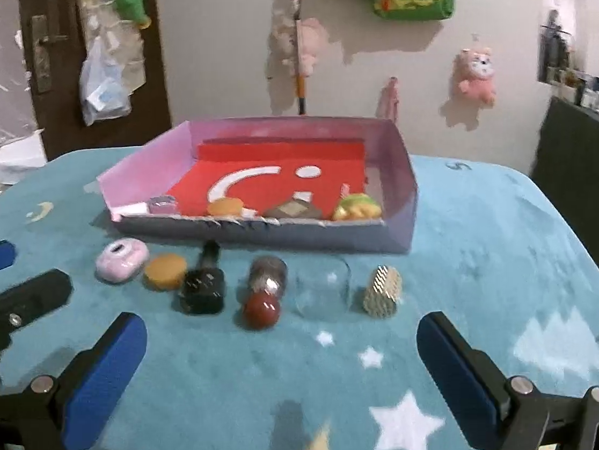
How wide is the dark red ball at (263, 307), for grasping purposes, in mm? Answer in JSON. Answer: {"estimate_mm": 25}
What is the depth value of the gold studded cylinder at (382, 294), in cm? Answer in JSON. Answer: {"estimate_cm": 21.4}
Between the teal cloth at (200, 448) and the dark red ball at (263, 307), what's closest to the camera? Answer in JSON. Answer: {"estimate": "teal cloth"}
